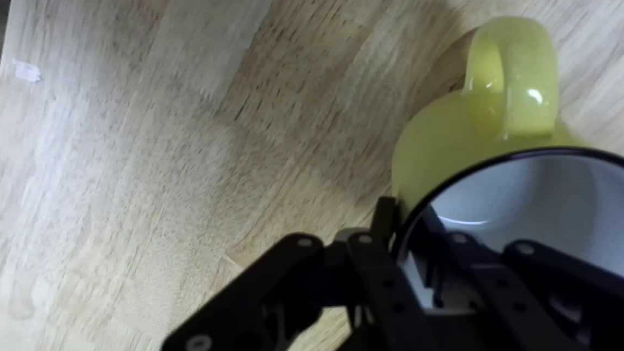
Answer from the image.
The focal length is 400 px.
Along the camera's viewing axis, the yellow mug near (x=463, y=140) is 13.6cm out.
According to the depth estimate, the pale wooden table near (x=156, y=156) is 27.0cm from the camera.
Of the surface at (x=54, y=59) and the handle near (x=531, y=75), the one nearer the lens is the handle near (x=531, y=75).
